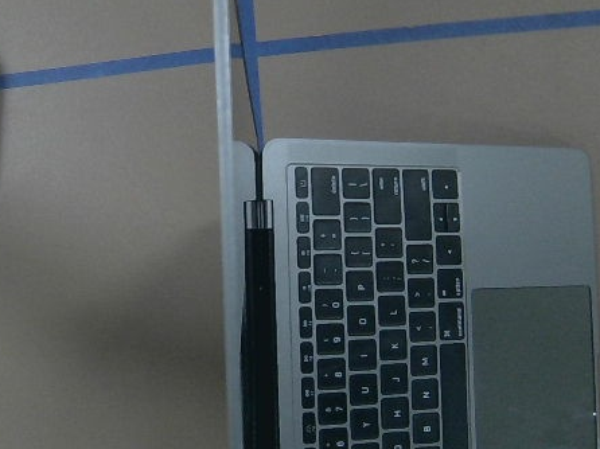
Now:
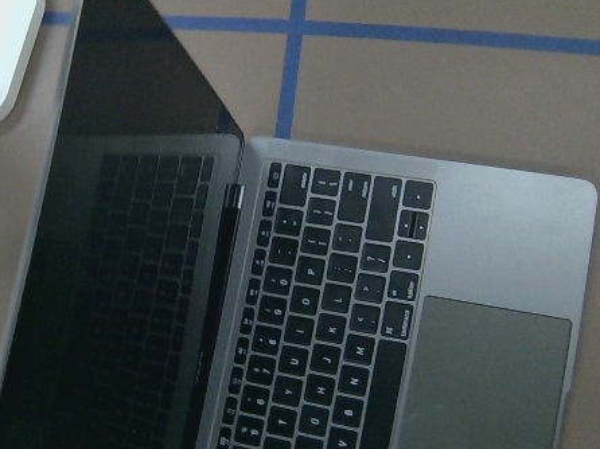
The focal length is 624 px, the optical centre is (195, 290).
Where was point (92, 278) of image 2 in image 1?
moved
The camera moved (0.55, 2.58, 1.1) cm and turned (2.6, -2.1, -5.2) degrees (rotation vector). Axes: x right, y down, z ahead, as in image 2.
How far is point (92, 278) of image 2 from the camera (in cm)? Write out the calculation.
Same point in image 1: it moved, so can't triangulate
Estimated depth ≈ 23.5 cm
